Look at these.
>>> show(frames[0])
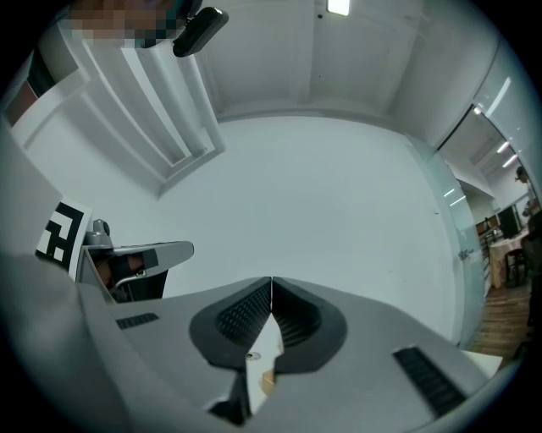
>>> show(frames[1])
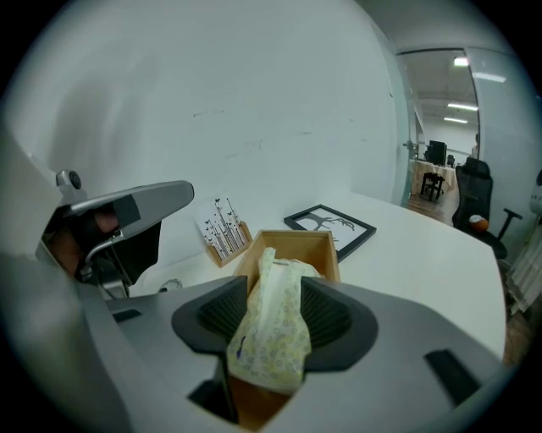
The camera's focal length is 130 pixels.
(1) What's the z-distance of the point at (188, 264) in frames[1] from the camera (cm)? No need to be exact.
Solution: 27cm.
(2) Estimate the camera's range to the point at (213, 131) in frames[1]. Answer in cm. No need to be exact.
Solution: I'd estimate 22cm.
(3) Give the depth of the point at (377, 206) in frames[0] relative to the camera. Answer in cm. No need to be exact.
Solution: Depth: 66cm.
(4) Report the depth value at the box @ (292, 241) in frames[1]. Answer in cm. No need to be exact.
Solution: Maybe 20cm.
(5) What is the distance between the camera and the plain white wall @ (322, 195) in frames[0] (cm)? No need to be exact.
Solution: Maybe 72cm.
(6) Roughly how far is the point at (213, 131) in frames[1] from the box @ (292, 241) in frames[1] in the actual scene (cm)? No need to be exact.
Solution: Just about 27cm.
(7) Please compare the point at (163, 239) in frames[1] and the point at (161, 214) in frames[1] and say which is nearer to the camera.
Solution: The point at (161, 214) in frames[1] is in front.
